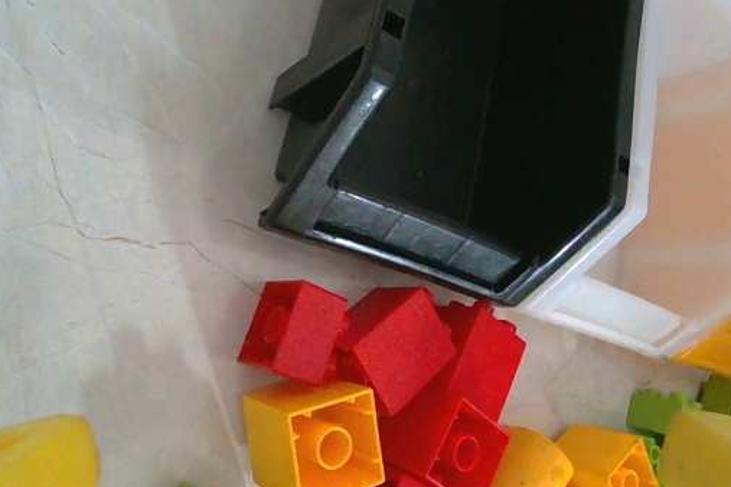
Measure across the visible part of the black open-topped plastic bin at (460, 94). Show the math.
Real size: about 13.3 cm
Edges: (293, 67), (632, 100)
Size in the image = sqrt((632 - 293)^2 + (100 - 67)^2) = 341 px
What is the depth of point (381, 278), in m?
0.245
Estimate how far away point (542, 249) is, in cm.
23.0
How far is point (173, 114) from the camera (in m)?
0.202
